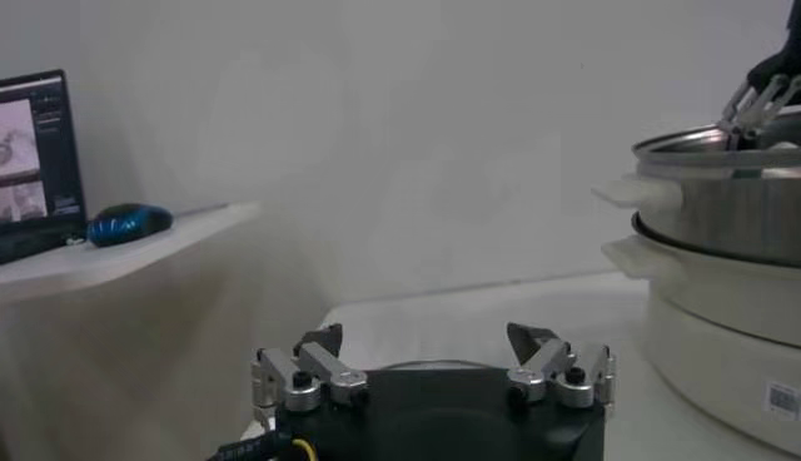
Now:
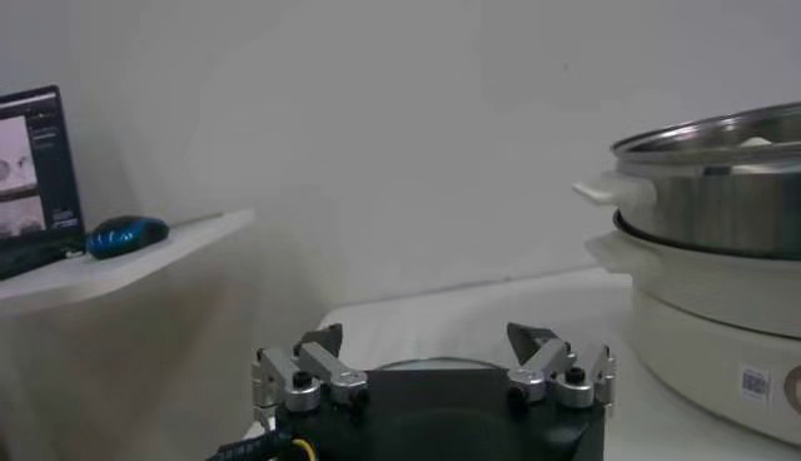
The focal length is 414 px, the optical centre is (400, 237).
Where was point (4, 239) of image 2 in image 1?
[4, 225]
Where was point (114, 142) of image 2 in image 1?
[119, 129]
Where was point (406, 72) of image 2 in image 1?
[418, 66]
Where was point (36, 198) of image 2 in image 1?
[39, 184]
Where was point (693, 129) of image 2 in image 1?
[716, 132]
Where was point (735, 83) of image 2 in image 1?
hidden
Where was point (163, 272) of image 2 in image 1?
[165, 263]
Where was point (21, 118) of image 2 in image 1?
[26, 101]
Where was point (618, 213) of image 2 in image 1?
[637, 216]
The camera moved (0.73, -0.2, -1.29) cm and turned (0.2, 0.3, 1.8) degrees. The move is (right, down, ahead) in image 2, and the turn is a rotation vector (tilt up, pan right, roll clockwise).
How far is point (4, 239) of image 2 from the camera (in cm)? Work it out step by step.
In image 1: (4, 225)
Lens distortion: small
Corrected for the turn = (4, 225) rotated by (-0.2, -0.3, -1.8) degrees = (0, 239)
Shift in x = 0 - 4 = -4 px, too small to triangulate
Depth ≈ 64.7 cm
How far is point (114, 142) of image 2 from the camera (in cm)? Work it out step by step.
In image 1: (119, 129)
Lens distortion: small
Corrected for the turn = (119, 129) rotated by (-0.2, -0.3, -1.8) degrees = (113, 139)
Shift in y = 139 - 142 = -3 px, too small to triangulate
Depth ≈ 74.0 cm
